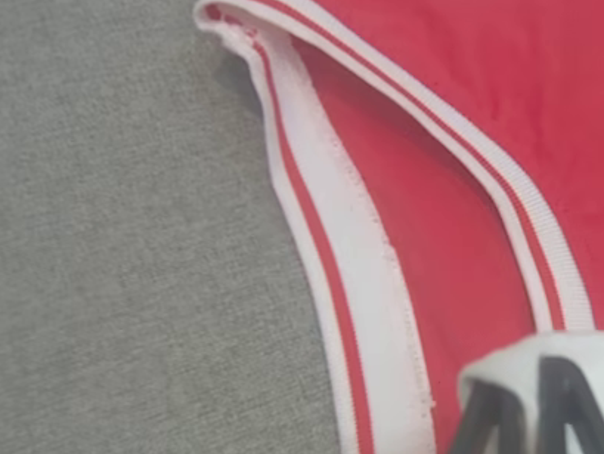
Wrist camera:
The distance from the camera to the surface at <269, 56> is 21.9 centimeters.
Relative to the camera, the surface at <510, 253> sits at a depth of 18.8 centimeters.
In camera coordinates, the surface at <371, 101> has a depth of 21.1 centimeters.
In camera coordinates, the surface at <61, 425> has a depth of 18.2 centimeters.
The z-distance from the camera to the surface at <197, 366> is 18.5 centimeters.
